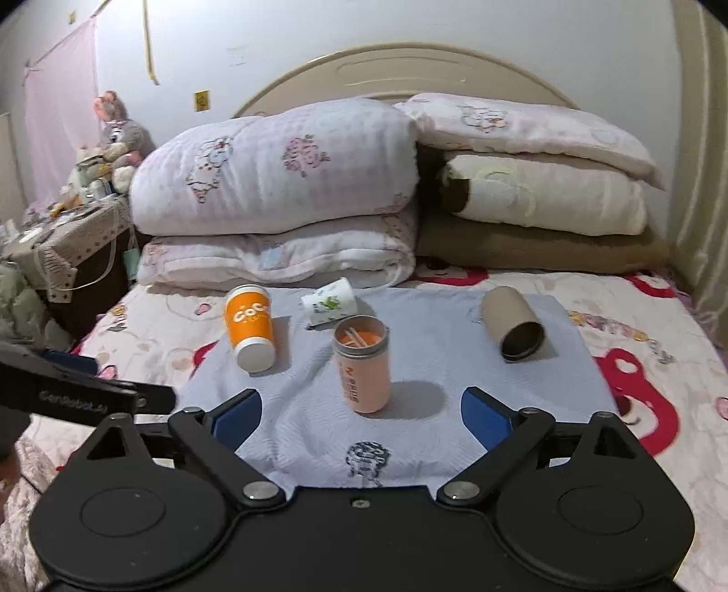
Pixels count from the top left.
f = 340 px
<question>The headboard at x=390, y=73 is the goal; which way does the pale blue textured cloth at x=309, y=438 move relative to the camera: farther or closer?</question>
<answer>farther</answer>
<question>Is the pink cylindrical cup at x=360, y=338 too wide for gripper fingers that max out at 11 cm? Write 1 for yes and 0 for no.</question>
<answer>0</answer>
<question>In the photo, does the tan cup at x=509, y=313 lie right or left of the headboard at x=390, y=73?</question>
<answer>right</answer>
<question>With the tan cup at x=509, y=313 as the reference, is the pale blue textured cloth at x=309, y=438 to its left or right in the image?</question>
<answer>left</answer>
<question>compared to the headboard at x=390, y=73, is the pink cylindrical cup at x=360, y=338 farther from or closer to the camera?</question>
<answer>closer</answer>
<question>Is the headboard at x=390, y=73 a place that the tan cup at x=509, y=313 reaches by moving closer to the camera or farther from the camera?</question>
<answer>farther</answer>
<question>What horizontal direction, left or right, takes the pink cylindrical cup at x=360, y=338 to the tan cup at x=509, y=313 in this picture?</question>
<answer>right</answer>
